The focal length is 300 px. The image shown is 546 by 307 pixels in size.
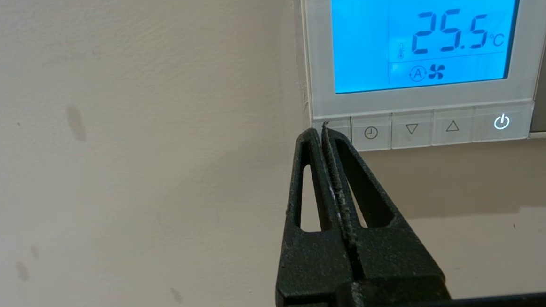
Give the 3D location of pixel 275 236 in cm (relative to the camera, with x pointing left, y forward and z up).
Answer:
(-0.1, 15.4, -4.2)

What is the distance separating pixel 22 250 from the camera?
16.6cm

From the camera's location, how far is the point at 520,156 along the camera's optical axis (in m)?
0.13

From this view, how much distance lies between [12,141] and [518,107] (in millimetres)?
217

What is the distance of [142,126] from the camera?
13.8cm

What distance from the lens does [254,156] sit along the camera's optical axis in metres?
0.14

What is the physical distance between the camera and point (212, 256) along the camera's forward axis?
0.16 meters

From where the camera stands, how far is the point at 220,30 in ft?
0.40

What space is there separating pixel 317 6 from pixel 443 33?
4.5 centimetres

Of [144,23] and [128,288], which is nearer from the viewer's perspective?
[144,23]

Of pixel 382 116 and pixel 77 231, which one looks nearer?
pixel 382 116

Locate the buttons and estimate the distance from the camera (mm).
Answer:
(432,128), 115 mm

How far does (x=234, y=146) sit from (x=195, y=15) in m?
0.06

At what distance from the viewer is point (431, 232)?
14.6 centimetres

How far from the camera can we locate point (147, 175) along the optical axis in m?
0.15

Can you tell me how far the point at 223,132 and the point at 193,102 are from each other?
0.02 m

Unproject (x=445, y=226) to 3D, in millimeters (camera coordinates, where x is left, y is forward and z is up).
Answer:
(-85, 145, -36)
